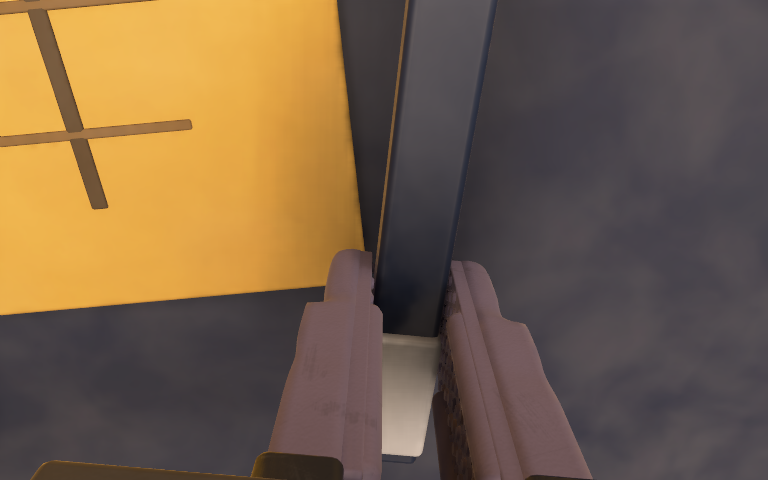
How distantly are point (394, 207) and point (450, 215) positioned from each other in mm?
13

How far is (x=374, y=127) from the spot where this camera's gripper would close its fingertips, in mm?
52

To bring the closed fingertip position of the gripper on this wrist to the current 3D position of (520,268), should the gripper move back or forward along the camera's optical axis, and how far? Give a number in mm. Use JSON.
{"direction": "forward", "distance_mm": 32}

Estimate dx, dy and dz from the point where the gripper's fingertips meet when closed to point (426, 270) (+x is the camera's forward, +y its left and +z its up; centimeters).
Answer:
(-1.9, -0.5, 0.9)

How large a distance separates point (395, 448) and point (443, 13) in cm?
11.3

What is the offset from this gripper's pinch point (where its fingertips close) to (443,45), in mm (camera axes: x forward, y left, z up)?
(-40, -7, 56)

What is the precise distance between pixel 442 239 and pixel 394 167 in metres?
0.021

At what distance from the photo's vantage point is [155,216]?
0.551 ft

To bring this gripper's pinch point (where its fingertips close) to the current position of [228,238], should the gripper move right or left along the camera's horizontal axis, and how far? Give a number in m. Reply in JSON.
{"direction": "left", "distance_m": 0.054}

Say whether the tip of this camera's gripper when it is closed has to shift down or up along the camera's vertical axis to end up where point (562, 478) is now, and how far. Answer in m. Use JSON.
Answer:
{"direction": "down", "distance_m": 0.018}

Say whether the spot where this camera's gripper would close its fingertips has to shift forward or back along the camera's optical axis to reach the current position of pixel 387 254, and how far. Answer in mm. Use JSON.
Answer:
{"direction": "back", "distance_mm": 21}

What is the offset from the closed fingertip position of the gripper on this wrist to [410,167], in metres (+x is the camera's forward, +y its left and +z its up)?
(-0.030, 0.000, 0.033)

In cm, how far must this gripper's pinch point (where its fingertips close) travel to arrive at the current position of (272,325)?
6.0

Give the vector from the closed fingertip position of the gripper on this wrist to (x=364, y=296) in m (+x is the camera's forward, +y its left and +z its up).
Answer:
(-0.029, 0.010, 0.004)

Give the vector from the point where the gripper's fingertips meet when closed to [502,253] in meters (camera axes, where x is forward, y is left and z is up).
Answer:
(0.029, -0.034, 0.012)

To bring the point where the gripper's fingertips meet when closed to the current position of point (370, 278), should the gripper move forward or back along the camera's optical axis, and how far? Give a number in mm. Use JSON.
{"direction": "back", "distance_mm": 21}

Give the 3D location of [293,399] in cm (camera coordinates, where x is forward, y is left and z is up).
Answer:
(9.0, 1.5, -2.6)

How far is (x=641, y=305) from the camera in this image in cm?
19.2

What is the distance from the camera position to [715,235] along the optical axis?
181 millimetres

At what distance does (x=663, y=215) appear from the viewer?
17.8 centimetres
